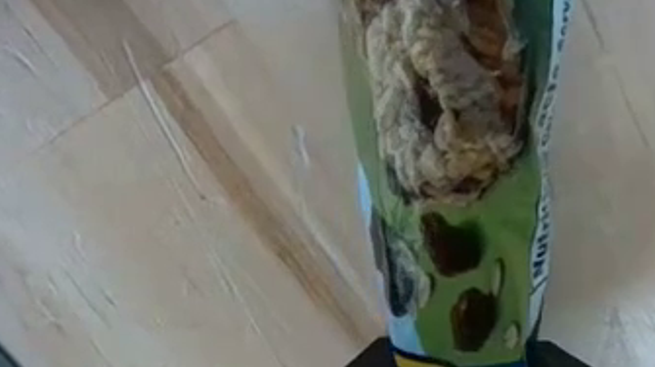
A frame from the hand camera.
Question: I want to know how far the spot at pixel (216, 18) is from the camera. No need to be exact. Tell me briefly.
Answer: About 10 centimeters.

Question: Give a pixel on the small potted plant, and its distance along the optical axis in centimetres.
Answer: There isn't a small potted plant in this view.

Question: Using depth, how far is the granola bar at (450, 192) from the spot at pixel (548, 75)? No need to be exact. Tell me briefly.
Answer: Approximately 2 centimeters.

